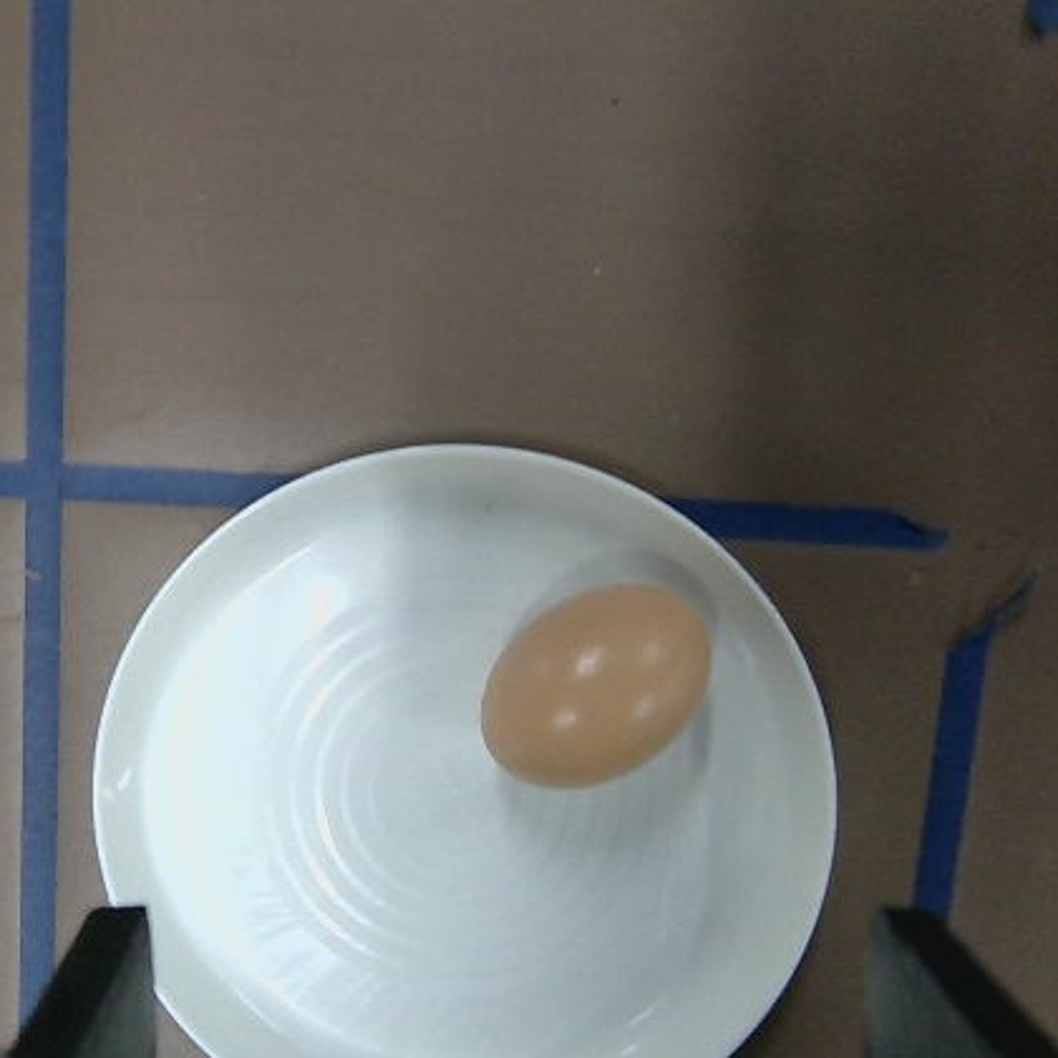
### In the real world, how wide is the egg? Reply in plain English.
Just about 4.4 centimeters.

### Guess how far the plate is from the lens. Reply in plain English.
Somewhere near 30.3 centimeters.

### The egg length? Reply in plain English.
Looks like 6.2 centimeters.

